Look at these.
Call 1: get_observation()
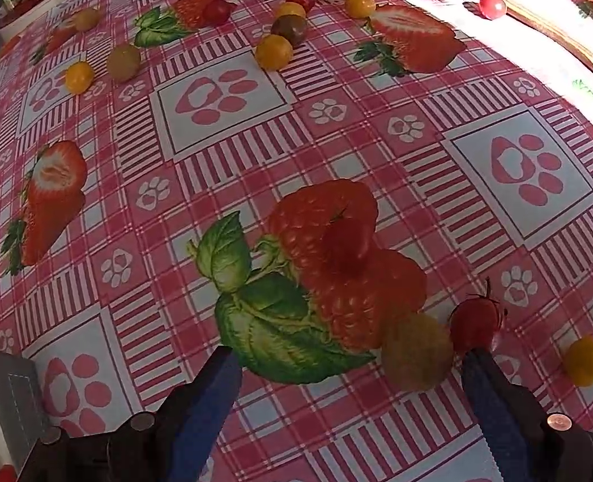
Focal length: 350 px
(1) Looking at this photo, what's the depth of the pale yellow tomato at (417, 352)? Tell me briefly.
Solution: 10.6 cm or so.
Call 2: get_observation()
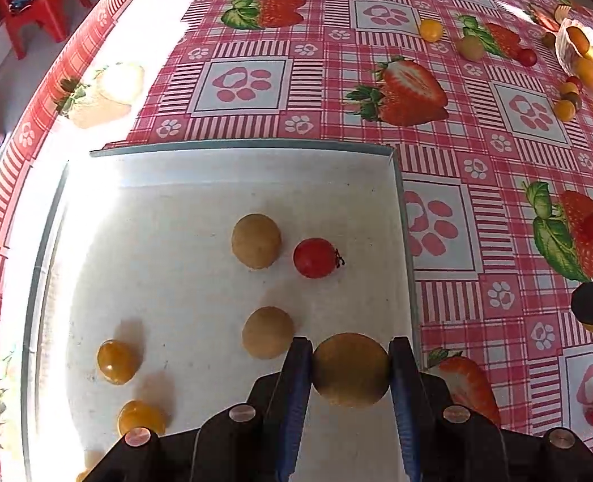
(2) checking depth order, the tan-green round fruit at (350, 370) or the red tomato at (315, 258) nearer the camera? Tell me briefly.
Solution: Going with the tan-green round fruit.
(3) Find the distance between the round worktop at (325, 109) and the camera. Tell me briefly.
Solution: It's about 24.5 cm away.
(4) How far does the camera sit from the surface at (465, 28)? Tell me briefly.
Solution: About 30.2 cm from the camera.
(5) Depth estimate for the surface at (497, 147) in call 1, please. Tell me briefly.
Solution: 15.6 cm or so.
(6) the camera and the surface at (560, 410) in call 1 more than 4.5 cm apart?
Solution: Yes.
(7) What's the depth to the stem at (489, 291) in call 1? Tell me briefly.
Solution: It's roughly 12.9 cm from the lens.
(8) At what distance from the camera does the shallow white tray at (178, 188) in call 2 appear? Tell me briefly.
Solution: It's 21.7 cm away.
